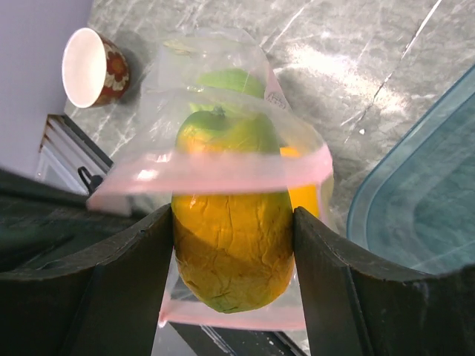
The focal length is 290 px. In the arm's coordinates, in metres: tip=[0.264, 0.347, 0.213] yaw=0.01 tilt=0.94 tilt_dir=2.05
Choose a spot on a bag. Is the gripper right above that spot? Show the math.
Bag: pixel (154, 168)
Where the gripper would land: (232, 212)
Offset right in the picture ≈ -0.006 m
Offset up in the picture ≈ 0.024 m
Picture right, in the arm's axes = (cos(yaw), sin(yaw)) = (cos(0.01), sin(0.01)) = (1.000, 0.010)
Picture up, in the arm's axes = (-sin(yaw), cos(yaw)) = (-0.010, 1.000)
Move = offset right * picture right + offset up * picture up = -0.006 * (1.000, 0.010) + 0.024 * (-0.010, 1.000) = (-0.006, 0.024) m
Goal = tip + move = (0.264, 0.347) + (-0.006, 0.024) = (0.258, 0.371) m
Length of the move = sqrt((-0.006)^2 + 0.024^2) = 0.025 m
Lined up (within 0.02 m)? 0.025 >= 0.02, so no
